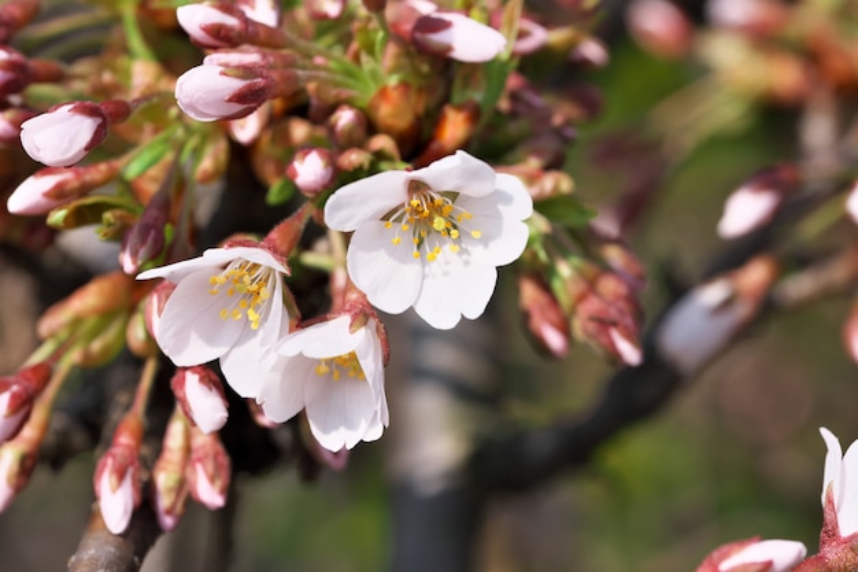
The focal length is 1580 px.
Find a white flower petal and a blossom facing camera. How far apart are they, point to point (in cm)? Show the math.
White flower petal: at (196, 324), depth ≈ 23.0 cm
Blossom facing camera: at (432, 236), depth ≈ 23.9 cm
Offset in the image plane ≈ 3.7 cm
Depth offset = 23.9 - 23.0 = 0.9 cm
Distance = sqrt(offset in the image plane^2 + depth offset^2) = sqrt(3.7^2 + 0.9^2) = 3.8 cm
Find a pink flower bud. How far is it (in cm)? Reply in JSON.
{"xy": [119, 476], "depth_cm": 23.8}
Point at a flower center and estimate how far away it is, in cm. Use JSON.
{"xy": [431, 221], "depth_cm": 24.1}
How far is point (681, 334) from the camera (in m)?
0.315
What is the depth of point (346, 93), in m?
0.245
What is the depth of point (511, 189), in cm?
22.7
